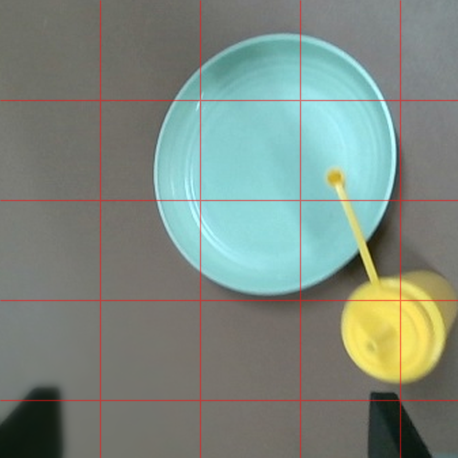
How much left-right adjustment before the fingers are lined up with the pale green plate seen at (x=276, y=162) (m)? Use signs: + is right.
0.030
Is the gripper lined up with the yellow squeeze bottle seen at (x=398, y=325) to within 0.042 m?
No
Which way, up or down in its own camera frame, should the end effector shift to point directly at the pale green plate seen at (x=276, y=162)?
up
